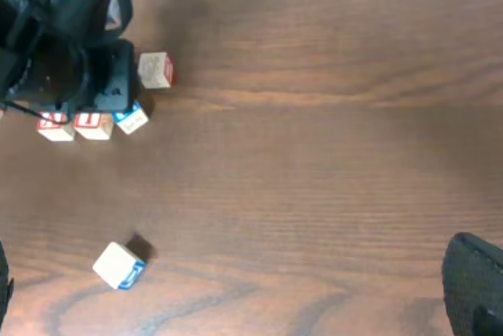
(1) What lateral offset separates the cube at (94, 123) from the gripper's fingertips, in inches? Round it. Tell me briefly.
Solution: 5 in to the left or so.
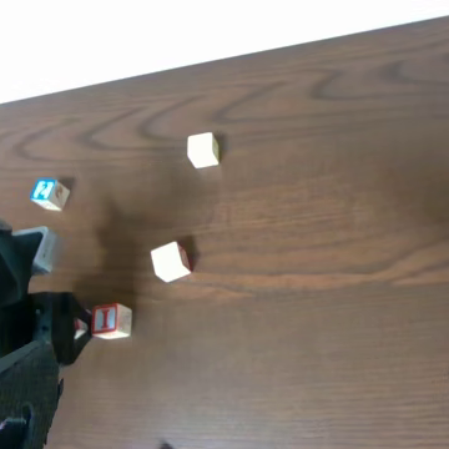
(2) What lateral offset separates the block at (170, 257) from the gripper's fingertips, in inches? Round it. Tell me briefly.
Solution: 3 in to the left or so.
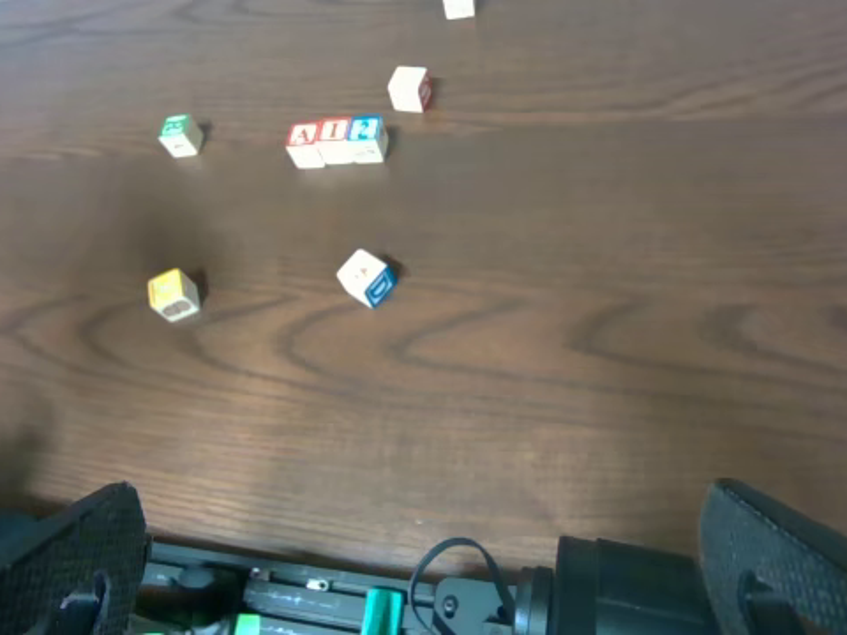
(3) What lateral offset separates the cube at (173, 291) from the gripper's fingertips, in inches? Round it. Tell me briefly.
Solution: 8 in to the left or so.
